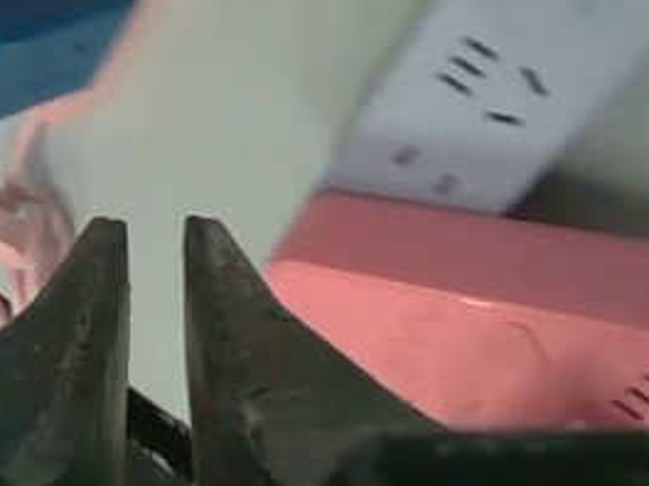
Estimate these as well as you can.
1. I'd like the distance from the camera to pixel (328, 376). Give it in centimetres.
9.0 centimetres
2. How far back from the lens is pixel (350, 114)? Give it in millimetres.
340 millimetres
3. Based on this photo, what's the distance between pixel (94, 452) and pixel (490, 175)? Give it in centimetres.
21.6 centimetres
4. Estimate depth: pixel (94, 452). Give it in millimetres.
69 millimetres
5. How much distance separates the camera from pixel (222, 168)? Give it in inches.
15.6 inches
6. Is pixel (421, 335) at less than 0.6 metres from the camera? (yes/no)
Yes
